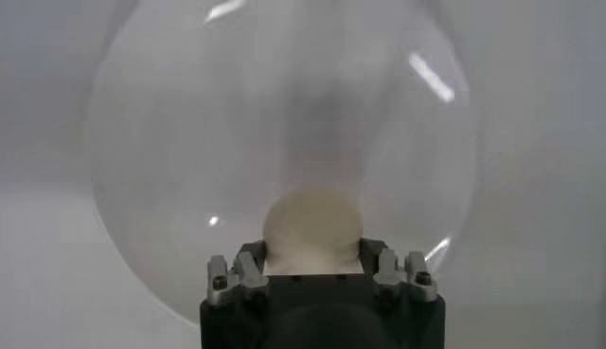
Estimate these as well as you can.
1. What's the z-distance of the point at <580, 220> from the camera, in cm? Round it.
34 centimeters
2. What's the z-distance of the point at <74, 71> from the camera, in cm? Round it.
28 centimeters
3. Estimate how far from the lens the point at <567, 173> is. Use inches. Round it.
13 inches
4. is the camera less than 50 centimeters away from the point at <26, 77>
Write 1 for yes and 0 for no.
1
